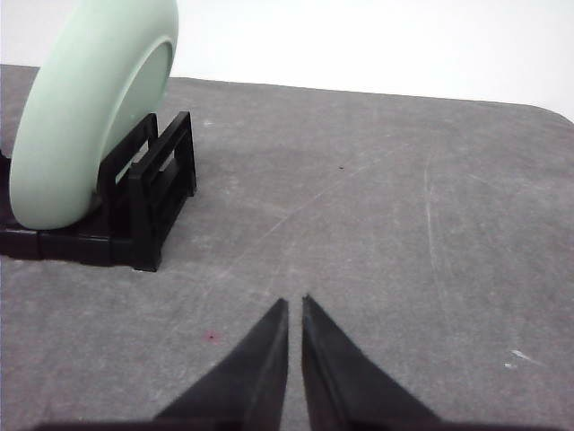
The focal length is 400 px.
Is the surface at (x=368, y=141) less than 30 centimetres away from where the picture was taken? No.
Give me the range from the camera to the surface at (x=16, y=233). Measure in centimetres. Around 28.6 centimetres.
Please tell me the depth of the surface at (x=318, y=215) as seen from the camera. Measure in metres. Around 0.371 metres.
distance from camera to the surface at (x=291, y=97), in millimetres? Around 642 millimetres.
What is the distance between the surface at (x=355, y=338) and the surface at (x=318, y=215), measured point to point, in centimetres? Around 13.9 centimetres.
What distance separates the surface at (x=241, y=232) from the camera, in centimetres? Around 34.2 centimetres.
